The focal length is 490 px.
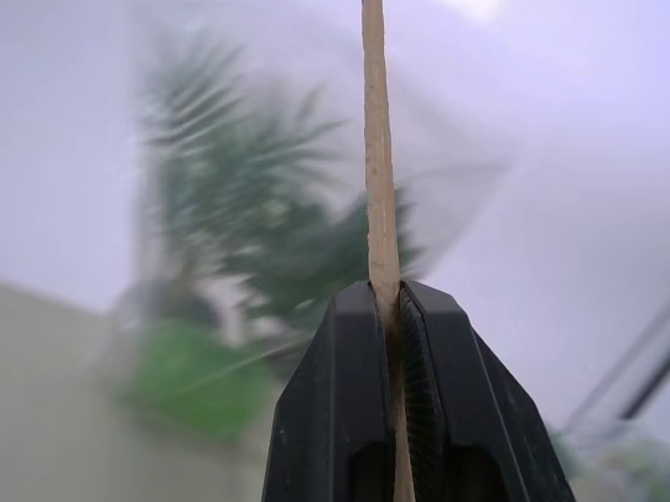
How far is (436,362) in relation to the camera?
0.07 metres

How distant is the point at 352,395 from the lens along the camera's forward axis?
6.1 centimetres

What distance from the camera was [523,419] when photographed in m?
0.06

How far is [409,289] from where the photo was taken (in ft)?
0.29

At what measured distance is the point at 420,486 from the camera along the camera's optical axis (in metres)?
0.07

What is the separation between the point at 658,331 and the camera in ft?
2.62

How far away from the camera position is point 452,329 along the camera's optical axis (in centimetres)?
7.3

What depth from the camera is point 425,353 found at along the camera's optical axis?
0.07 meters

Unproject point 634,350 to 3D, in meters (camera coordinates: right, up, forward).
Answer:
(0.500, -0.167, 0.805)

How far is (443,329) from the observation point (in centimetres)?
7.3
